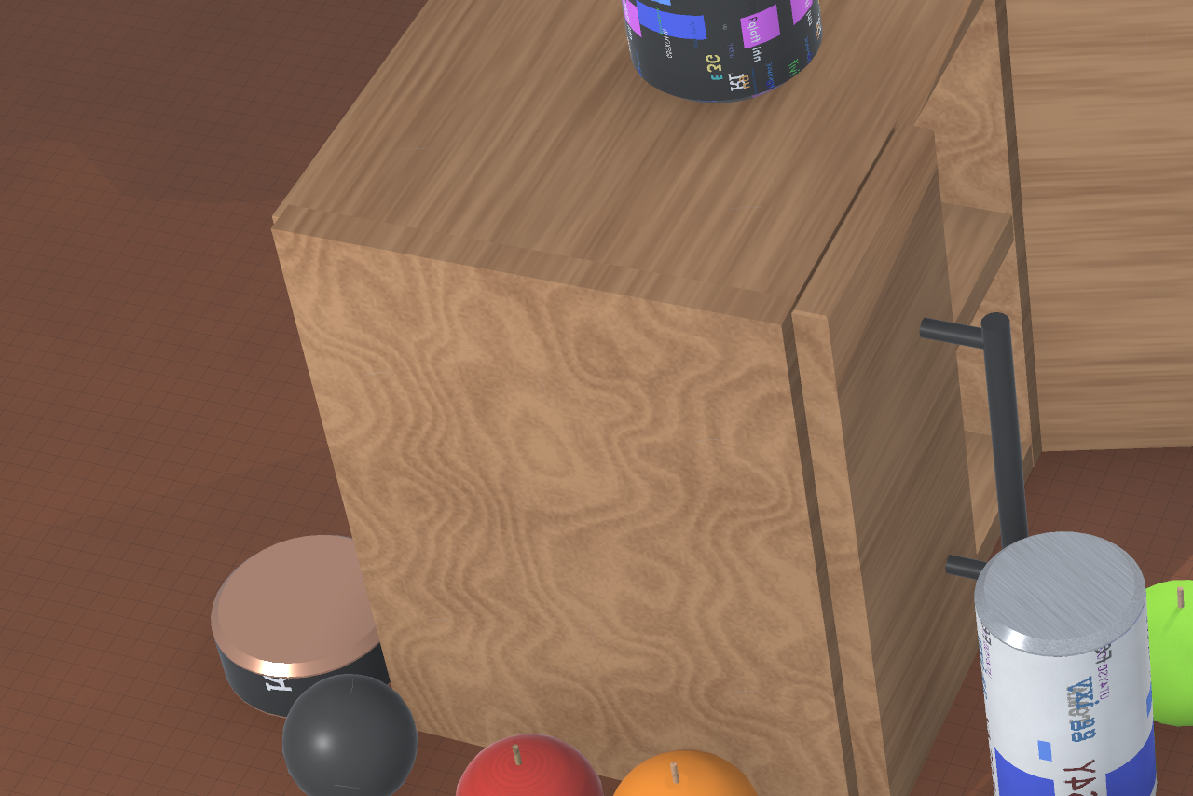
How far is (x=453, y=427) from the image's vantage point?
1.422 metres

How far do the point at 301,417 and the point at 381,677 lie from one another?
19.1 cm

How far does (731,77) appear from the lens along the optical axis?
1388mm

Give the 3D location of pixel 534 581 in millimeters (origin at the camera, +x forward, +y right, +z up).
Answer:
(1468, -25, -73)

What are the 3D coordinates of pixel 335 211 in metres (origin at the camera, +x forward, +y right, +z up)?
(1.389, -0.099, 0.071)

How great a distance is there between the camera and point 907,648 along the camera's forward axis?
57.70 inches

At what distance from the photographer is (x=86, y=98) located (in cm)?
193.9

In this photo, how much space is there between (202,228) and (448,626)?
1.318 ft

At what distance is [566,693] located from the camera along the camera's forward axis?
151.1 cm

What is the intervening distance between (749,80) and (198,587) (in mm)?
413

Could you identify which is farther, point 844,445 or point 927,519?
point 927,519

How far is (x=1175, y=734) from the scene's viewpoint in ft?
4.962

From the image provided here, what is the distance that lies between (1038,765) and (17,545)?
0.514 meters

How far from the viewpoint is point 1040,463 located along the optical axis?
1639 mm

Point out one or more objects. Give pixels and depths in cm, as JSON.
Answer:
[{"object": "ball", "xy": [349, 738], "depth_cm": 150.8}]

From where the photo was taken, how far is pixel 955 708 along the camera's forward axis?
154.0cm

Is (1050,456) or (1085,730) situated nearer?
(1085,730)
